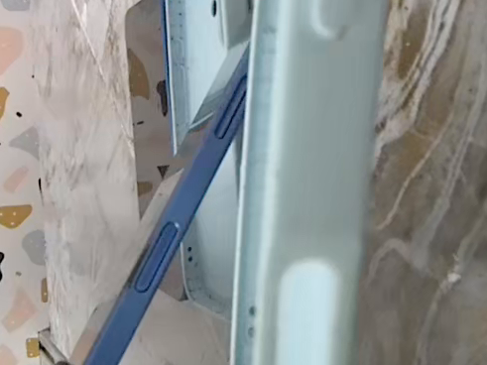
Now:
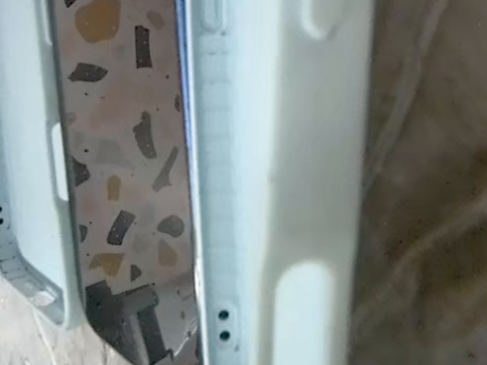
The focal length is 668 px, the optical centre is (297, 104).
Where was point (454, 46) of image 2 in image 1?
out of view
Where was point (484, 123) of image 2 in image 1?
out of view
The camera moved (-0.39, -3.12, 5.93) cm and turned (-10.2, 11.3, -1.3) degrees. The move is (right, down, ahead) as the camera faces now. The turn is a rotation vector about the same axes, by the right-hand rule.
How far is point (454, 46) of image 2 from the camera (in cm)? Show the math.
In image 1: out of view, so can't triangulate
Depth by eye ≈ 9.6 cm
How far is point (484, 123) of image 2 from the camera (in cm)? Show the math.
In image 1: out of view, so can't triangulate
Depth by eye ≈ 9.4 cm
